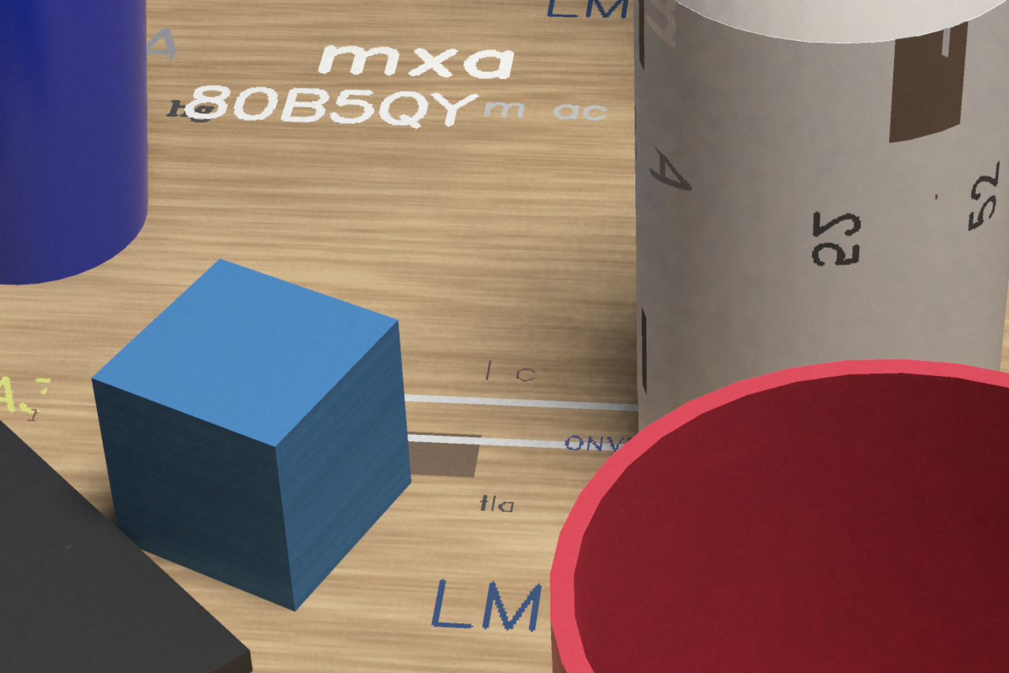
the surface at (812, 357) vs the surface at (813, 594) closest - The surface at (813, 594).
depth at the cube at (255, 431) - 0.47 meters.
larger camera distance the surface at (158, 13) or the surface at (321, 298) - The surface at (158, 13).
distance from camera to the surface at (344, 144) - 0.60 meters.
